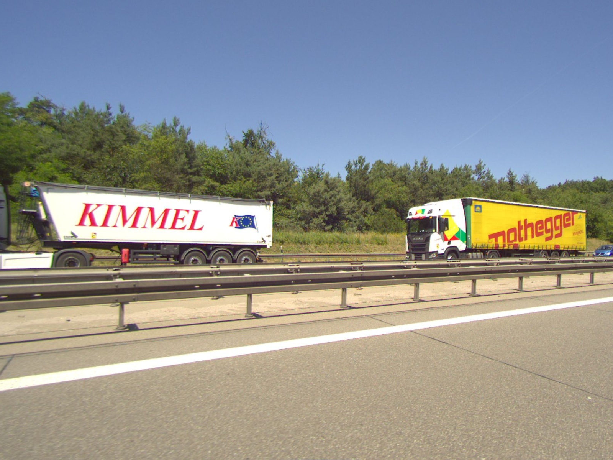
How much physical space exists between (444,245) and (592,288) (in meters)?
10.9

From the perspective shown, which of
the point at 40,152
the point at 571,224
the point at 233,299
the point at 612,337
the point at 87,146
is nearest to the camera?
the point at 612,337

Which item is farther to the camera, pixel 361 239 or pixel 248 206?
pixel 361 239

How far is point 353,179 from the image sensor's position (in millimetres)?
55906

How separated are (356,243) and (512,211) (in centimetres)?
1377

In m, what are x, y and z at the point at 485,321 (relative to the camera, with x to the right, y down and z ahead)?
(3.08, 1.51, 6.32)

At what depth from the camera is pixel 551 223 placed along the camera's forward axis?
26.1 m

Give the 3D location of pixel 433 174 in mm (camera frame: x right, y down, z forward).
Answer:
(23237, -9650, 67716)

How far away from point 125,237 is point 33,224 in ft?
10.9

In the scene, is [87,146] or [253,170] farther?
[253,170]

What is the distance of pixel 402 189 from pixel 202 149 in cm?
3424

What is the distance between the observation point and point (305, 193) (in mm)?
42746

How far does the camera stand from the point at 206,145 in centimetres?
4739

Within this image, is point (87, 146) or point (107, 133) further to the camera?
point (87, 146)

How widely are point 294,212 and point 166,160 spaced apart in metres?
18.7

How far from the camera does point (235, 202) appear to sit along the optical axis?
19.8 metres

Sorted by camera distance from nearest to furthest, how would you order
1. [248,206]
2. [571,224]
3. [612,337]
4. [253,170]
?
[612,337] → [248,206] → [571,224] → [253,170]

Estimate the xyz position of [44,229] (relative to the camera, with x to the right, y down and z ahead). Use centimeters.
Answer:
(-1073, -3, 1599)

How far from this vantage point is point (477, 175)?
74086mm

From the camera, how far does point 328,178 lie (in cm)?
4084

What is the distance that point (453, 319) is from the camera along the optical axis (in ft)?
21.2

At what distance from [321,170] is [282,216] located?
27.2 metres

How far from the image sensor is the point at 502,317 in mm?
6687
